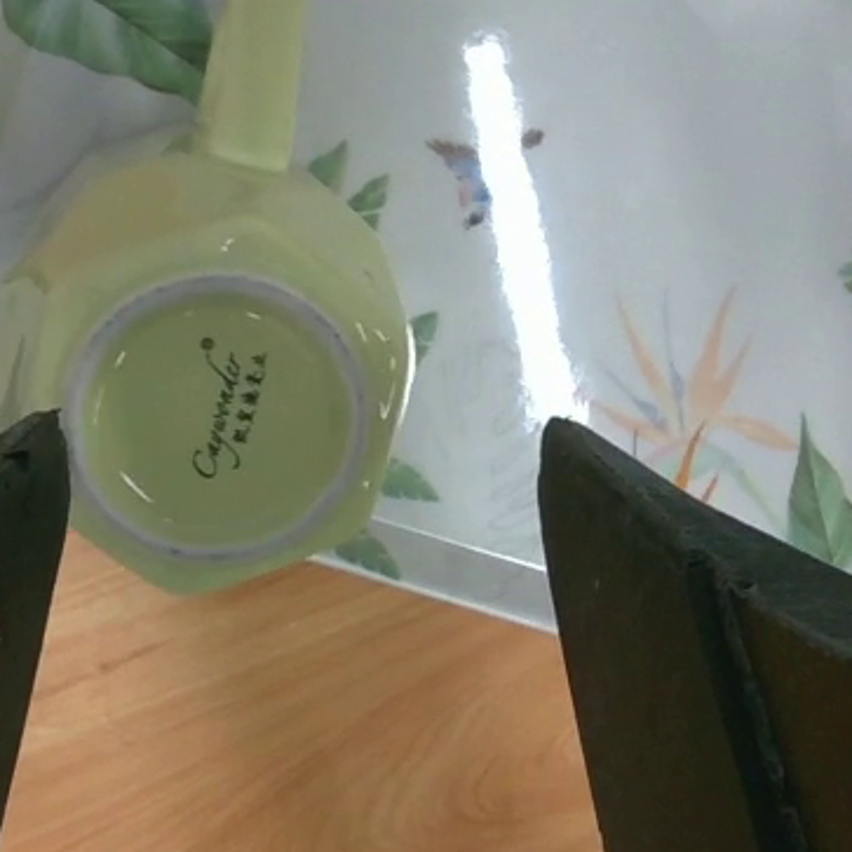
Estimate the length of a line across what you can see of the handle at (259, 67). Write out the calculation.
Physical span ≈ 1.6 cm
Endpoints: (210, 60), (298, 74)
Span in pixels = √((298 - 210)² + (74 - 60)²) = 89 px
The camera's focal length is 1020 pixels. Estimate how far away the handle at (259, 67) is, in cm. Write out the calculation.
Distance from the camera = focal length × physical span / span in pixels = 1020 × 1.6 / 89 = 18.3 cm
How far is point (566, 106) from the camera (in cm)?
27.1
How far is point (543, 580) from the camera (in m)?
0.29
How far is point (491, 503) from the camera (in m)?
0.29
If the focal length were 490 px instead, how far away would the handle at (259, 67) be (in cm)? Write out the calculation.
Distance from the camera = focal length × physical span / span in pixels = 490 × 1.6 / 89 = 8.8 cm
